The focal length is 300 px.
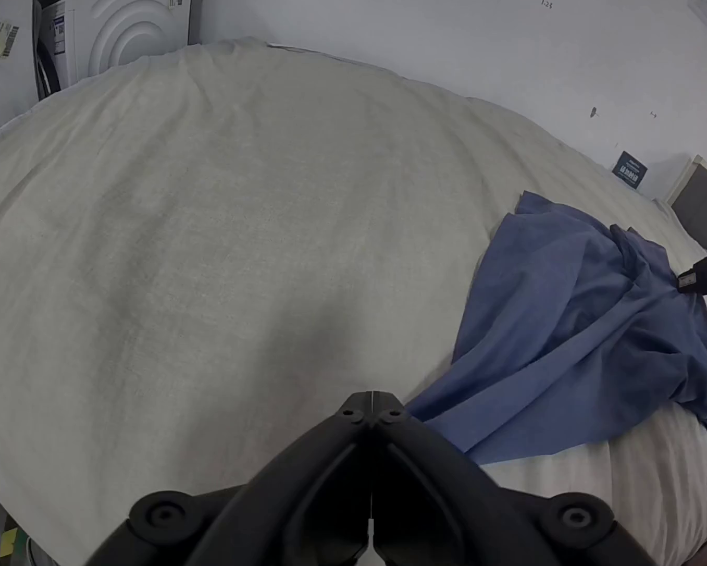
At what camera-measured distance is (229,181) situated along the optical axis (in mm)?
233

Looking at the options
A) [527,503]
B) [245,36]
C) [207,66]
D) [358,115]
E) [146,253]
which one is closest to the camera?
[527,503]

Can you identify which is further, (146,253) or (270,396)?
(146,253)

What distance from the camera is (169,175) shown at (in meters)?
0.223

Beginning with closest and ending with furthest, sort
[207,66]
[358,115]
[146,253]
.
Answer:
[146,253] < [358,115] < [207,66]

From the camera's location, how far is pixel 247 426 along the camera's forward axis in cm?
12.7

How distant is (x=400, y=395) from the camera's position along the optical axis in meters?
0.151

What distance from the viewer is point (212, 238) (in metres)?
0.191

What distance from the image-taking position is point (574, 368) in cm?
16.8

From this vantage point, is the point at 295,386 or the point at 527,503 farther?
the point at 295,386

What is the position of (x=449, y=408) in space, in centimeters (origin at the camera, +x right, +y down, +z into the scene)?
(5.1, 6.8, 14.5)

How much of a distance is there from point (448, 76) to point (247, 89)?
2.554 ft

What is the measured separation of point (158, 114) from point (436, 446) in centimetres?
44.9

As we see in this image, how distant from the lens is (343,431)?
82 mm

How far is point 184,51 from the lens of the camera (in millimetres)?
585

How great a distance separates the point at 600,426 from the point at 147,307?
0.991 ft

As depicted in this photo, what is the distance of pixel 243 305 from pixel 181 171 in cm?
16.0

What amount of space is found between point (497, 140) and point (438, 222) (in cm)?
38.4

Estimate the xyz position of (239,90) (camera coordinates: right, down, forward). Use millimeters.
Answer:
(-188, -305, 389)

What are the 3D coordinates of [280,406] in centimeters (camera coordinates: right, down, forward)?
(-3.6, 6.1, 13.6)

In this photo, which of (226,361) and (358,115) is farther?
(358,115)

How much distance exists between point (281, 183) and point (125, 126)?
252mm

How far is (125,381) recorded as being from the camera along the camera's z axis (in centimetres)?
12.1
